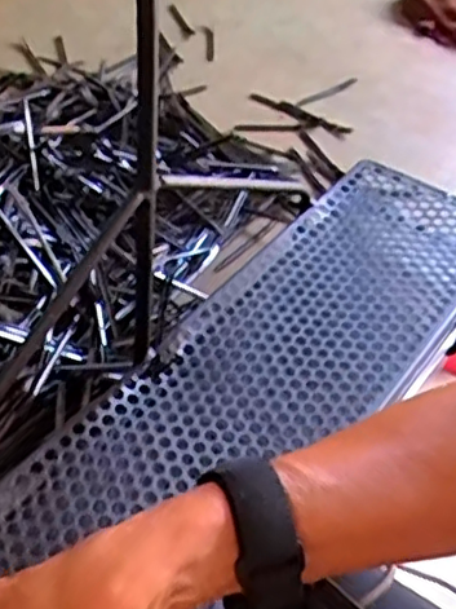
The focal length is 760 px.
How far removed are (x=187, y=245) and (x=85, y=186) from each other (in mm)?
104

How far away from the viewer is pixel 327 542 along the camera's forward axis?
0.305 metres

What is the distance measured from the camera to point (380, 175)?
2.170ft

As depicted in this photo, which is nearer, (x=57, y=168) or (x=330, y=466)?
(x=330, y=466)

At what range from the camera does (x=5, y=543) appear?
1.634 ft

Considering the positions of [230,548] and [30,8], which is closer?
[230,548]

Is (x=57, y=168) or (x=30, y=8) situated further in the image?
(x=30, y=8)

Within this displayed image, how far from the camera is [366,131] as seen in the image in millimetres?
825

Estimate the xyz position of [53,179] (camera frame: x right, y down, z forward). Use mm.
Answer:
(-147, -105, 634)

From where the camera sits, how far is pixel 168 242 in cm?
66.5

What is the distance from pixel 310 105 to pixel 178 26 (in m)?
0.221

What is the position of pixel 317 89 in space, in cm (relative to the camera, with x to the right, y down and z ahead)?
(10.1, -24.9, 91.0)

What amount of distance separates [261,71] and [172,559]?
73.8 cm

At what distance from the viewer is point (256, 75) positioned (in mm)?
904

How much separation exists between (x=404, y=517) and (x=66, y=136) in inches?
19.28

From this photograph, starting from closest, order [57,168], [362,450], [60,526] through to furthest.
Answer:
[362,450] → [60,526] → [57,168]

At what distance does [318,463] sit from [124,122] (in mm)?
490

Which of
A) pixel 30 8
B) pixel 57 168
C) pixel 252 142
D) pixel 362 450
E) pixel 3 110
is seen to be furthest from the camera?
pixel 30 8

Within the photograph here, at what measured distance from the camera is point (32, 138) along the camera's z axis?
0.632 metres

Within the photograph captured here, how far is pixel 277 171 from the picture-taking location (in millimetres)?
765

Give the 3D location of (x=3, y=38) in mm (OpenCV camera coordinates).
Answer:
(-271, -320, 904)

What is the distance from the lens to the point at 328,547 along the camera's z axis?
0.306 metres

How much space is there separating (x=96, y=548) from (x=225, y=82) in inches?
27.03
